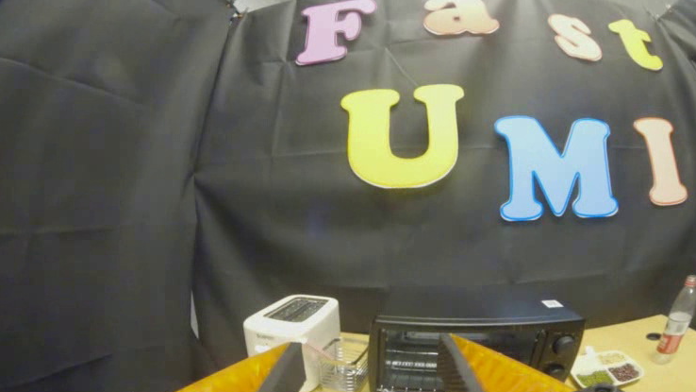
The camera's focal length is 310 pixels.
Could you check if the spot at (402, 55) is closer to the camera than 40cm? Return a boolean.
false
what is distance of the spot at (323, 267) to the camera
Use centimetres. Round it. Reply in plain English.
Roughly 83cm.
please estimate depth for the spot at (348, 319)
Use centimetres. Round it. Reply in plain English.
Somewhere near 80cm.
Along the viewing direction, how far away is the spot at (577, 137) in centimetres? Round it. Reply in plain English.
Estimated at 66cm.
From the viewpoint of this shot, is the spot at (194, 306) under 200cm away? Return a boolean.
true
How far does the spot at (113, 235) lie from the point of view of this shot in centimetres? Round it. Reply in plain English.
The depth is 60cm.
